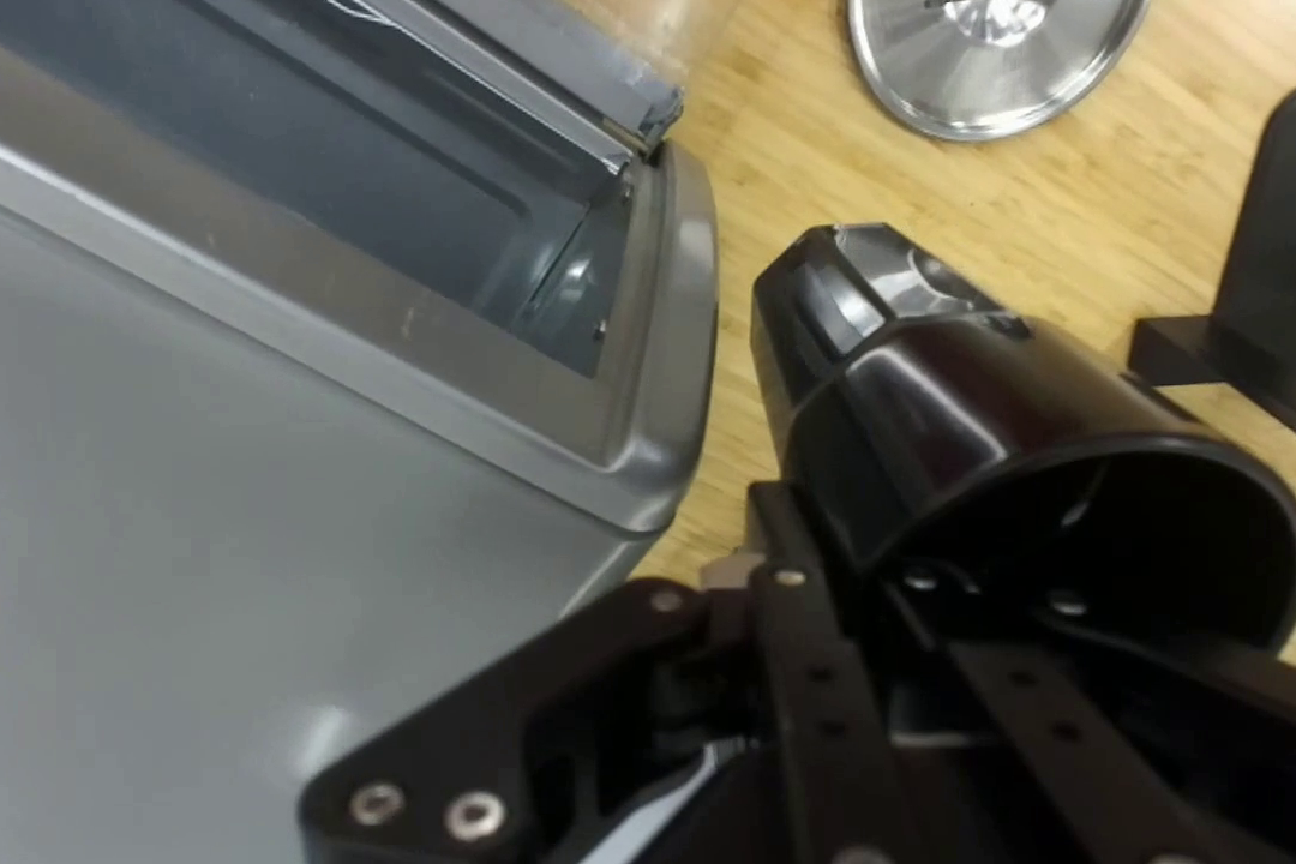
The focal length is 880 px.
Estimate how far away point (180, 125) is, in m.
0.35
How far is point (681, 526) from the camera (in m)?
0.50
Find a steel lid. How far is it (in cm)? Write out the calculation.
Pixel: (979, 67)
Endpoints: (862, 70), (1109, 70)
Apparent size = 1109 - 862 = 247 px
Real size ≈ 10.2 cm
Depth = focal length × real size / apparent size = 880 × 10.2 / 247 = 36.3 cm
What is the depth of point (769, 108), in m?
0.38
